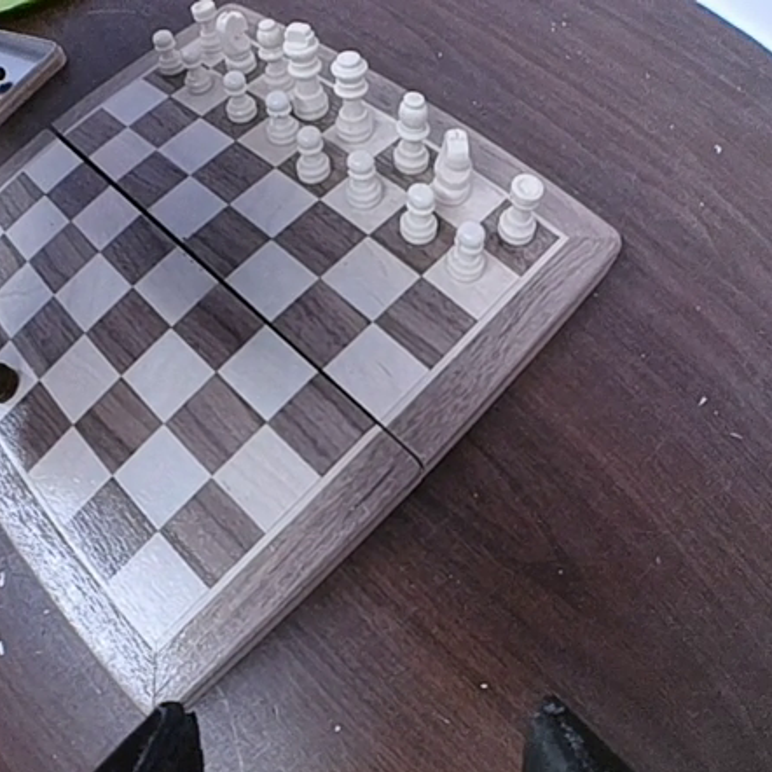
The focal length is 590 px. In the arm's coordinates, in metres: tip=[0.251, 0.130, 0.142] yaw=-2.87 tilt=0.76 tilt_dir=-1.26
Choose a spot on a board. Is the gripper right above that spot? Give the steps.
Board: pixel (248, 367)
Going straight down, the gripper lands at: (372, 670)
Gap right in the picture ≈ -0.045 m
Gap up in the picture ≈ 0.117 m
Picture right, in the arm's axes = (cos(yaw), sin(yaw)) = (cos(-2.87), sin(-2.87)) = (-0.963, -0.268)
Picture up, in the arm's axes = (-sin(yaw), cos(yaw)) = (0.268, -0.963)
Move = gap right × picture right + gap up × picture up = -0.045 × (-0.963, -0.268) + 0.117 × (0.268, -0.963) = (0.075, -0.101) m
Target = tip + move = (0.251, 0.130) + (0.075, -0.101) = (0.326, 0.029) m
Distance to move = √(0.075² + (-0.101)²) = 0.126 m
Lined up (within 0.02 m)? 0.126 ≥ 0.02, so no
